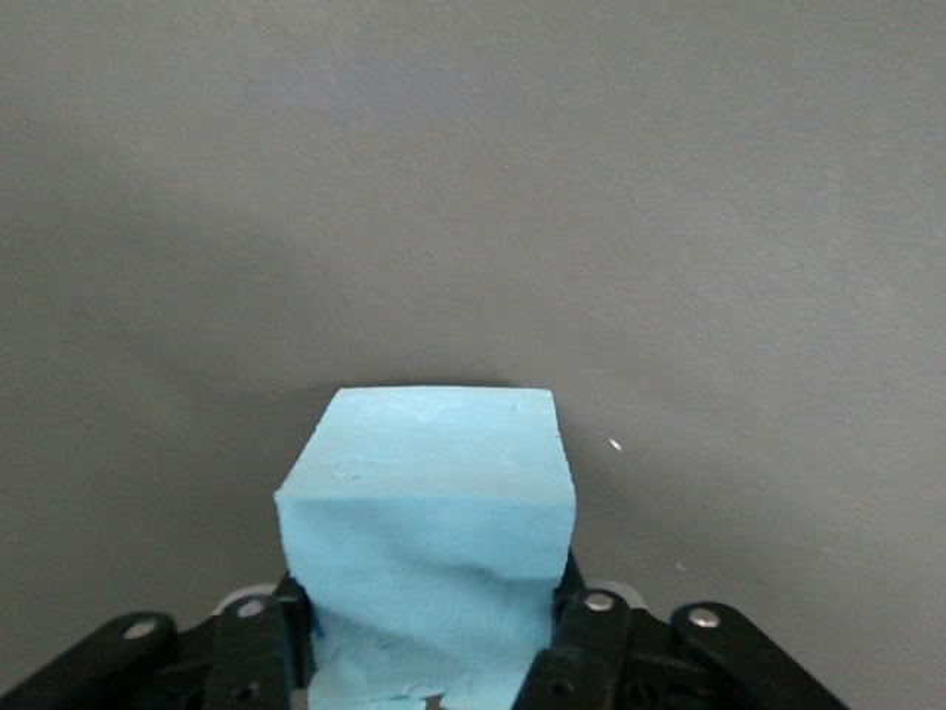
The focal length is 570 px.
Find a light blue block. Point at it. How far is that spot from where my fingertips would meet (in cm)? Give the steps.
Where the fingertips would meet: at (441, 578), depth ≈ 16.4 cm
Light blue block: at (424, 502), depth ≈ 11.4 cm
Forward = object depth - fingertip depth = 11.4 - 16.4 = -5.0 cm
Right of the fingertips ≈ 0.0 cm
Down from the fingertips ≈ -3.4 cm
Distance = √(forward² + right² + down²) = √((-5.0)² + 0.0² + (-3.4)²) = 6.0 cm
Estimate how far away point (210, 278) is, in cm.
16.9
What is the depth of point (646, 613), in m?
0.121
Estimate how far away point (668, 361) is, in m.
0.179
